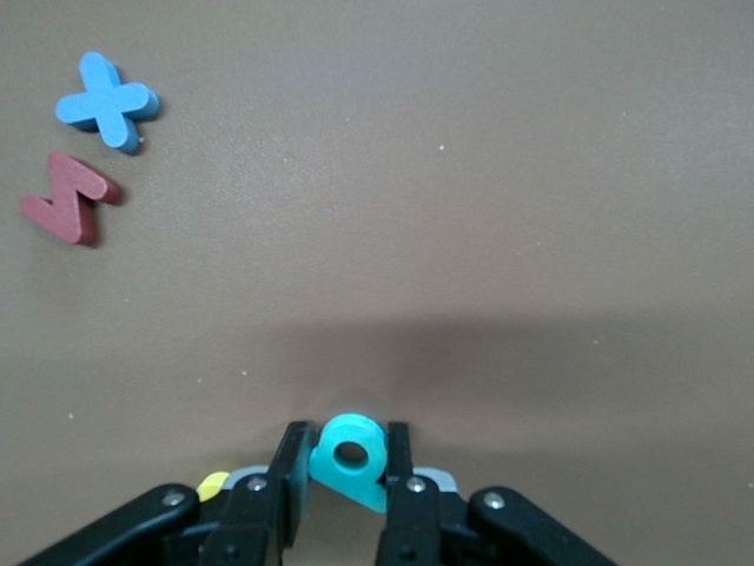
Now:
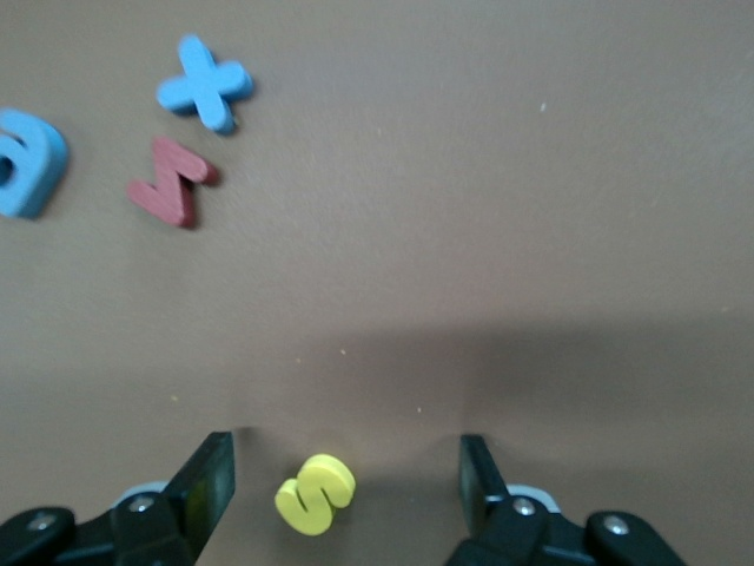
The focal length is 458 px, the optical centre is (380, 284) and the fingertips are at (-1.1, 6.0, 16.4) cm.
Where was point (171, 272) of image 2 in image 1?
[69, 289]
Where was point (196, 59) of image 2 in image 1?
[99, 77]
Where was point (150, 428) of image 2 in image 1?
[44, 446]
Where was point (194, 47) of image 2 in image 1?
[98, 65]
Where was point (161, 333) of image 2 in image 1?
[58, 350]
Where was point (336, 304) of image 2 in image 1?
[241, 325]
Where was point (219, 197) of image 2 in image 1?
[122, 215]
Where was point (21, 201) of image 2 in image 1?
out of view
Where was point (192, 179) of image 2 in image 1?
[92, 198]
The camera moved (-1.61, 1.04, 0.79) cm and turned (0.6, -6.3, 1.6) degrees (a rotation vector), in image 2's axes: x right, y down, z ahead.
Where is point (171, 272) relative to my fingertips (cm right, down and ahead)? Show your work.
Match in image 1: (69, 289)
Lens distortion: small
Without the rotation = (69, 289) rotated by (-0.6, 6.3, -1.6) degrees = (138, 301)
Parallax in x = 138 - 171 = -33 px
Pixels from centre = 138 - 380 = -242 px
Depth = (focal length × move right - pixels from centre × move ahead) / parallax = (458 × (-1.61) - (-242) × 0.79) / (-33) = (-737.38 - (-191.18)) / (-33) = -546.2 / (-33) = 16.6 cm
Right of the camera = (x - centre x) × depth / focal length = (171 - 380) × 16.6 / 458 = -7.6 cm
Down from the camera = (y - centre y) × depth / focal length = (272 - 284) × 16.6 / 458 = -0.4 cm
Offset = (right, down, depth) - fingertips = (-7.6, -0.4, 16.6) - (-1.1, 6.0, 16.4) = (-6.5, -6.4, 0.2) cm
Would closing now pinch that exact spot? no
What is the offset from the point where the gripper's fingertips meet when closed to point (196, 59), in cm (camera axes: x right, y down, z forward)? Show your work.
Match in image 1: (99, 77)
Lens distortion: small
Without the rotation = (99, 77) rotated by (-0.6, 6.3, -1.6) degrees = (160, 101)
Parallax in y = 101 - 59 = 42 px
Pixels from centre = 101 - 284 = -183 px
Depth = (focal length × move down - pixels from centre × move ahead) / parallax = (458 × 1.04 - (-183) × 0.79) / 42 = (476.32 - (-144.57)) / 42 = 620.89 / 42 = 14.8 cm
Right of the camera = (x - centre x) × depth / focal length = (196 - 380) × 14.8 / 458 = -5.9 cm
Down from the camera = (y - centre y) × depth / focal length = (59 - 284) × 14.8 / 458 = -7.3 cm
Offset = (right, down, depth) - fingertips = (-5.9, -7.3, 14.8) - (-1.1, 6.0, 16.4) = (-4.8, -13.3, -1.6) cm
Would closing now pinch that exact spot? no
